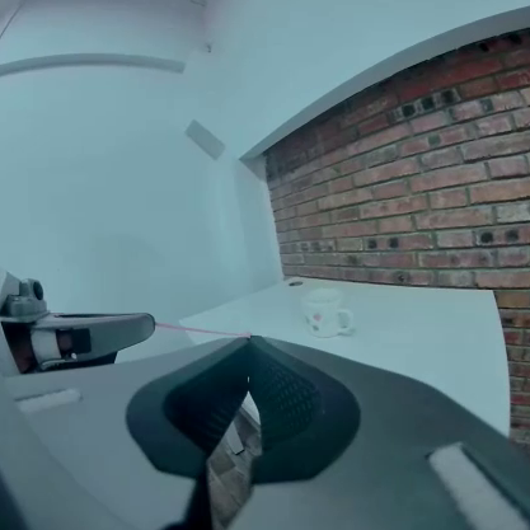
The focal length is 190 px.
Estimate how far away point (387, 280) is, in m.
0.588
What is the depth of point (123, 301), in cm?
73.8
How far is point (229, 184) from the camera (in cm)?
93.7
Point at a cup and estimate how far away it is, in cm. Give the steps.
Pixel: (326, 320)
Endpoints: (303, 317), (346, 309)
Size in the image = √((346 - 303)² + (317 - 309)²) = 44 px
Real size ≈ 9.5 cm
Distance from the camera = focal length × real size / size in the image = 190 × 9.5 / 44 = 41.0 cm
